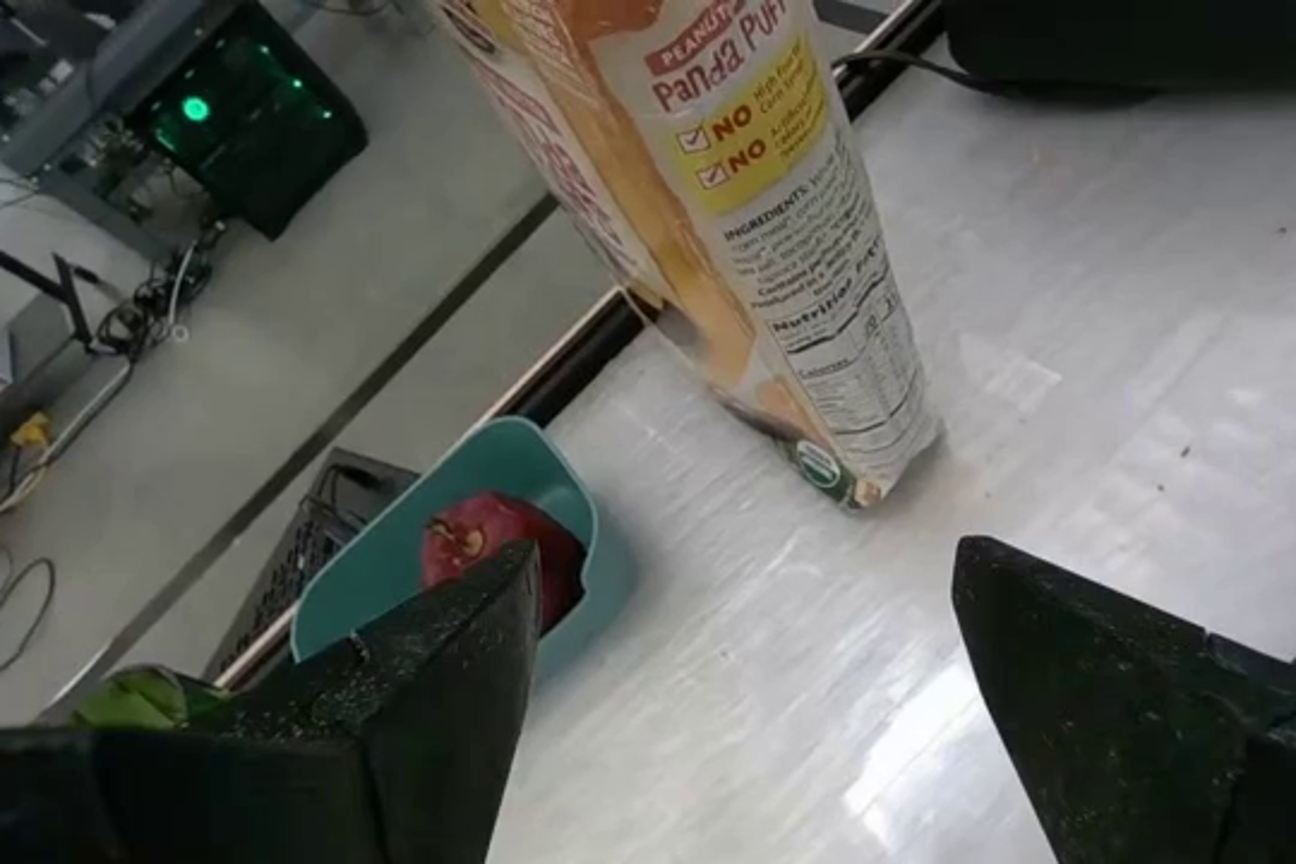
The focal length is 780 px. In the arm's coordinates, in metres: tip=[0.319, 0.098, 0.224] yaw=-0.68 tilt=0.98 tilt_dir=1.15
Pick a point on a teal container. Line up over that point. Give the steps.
Teal container: pixel (505, 459)
Where the gripper would land: (924, 809)
Error right in the picture: about -0.170 m
Error up in the picture: about 0.159 m
Picture right, in the arm's axes = (cos(yaw), sin(yaw)) = (cos(-0.68), sin(-0.68)) = (0.778, -0.629)
Picture up, in the arm's axes = (-sin(yaw), cos(yaw)) = (0.629, 0.778)
Move = error right * picture right + error up * picture up = -0.170 * (0.778, -0.629) + 0.159 * (0.629, 0.778) = (-0.032, 0.231) m
Goal = tip + move = (0.319, 0.098) + (-0.032, 0.231) = (0.287, 0.329) m
Distance to move = sqrt((-0.032)^2 + 0.231^2) = 0.233 m
Lined up already (within 0.02 m)? 0.233 >= 0.02, so no
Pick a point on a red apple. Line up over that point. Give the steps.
Red apple: pixel (488, 519)
Where the gripper would land: (924, 809)
Error right in the picture: about -0.150 m
Error up in the picture: about 0.106 m
Picture right, in the arm's axes = (cos(yaw), sin(yaw)) = (cos(-0.68), sin(-0.68)) = (0.778, -0.629)
Picture up, in the arm's axes = (-sin(yaw), cos(yaw)) = (0.629, 0.778)
Move = error right * picture right + error up * picture up = -0.150 * (0.778, -0.629) + 0.106 * (0.629, 0.778) = (-0.050, 0.177) m
Goal = tip + move = (0.319, 0.098) + (-0.050, 0.177) = (0.269, 0.275) m
Distance to move = sqrt((-0.050)^2 + 0.177^2) = 0.184 m
Lined up already (within 0.02 m)? 0.184 >= 0.02, so no
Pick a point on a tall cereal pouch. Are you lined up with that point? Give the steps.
Tall cereal pouch: pixel (668, 104)
Where the gripper would land: (924, 809)
Error right in the picture: about -0.008 m
Error up in the picture: about 0.098 m
Picture right, in the arm's axes = (cos(yaw), sin(yaw)) = (cos(-0.68), sin(-0.68)) = (0.778, -0.629)
Picture up, in the arm's axes = (-sin(yaw), cos(yaw)) = (0.629, 0.778)
Move = error right * picture right + error up * picture up = -0.008 * (0.778, -0.629) + 0.098 * (0.629, 0.778) = (0.055, 0.081) m
Goal = tip + move = (0.319, 0.098) + (0.055, 0.081) = (0.374, 0.179) m
Distance to move = sqrt(0.055^2 + 0.081^2) = 0.098 m
Lined up (within 0.02 m)? 0.098 >= 0.02, so no
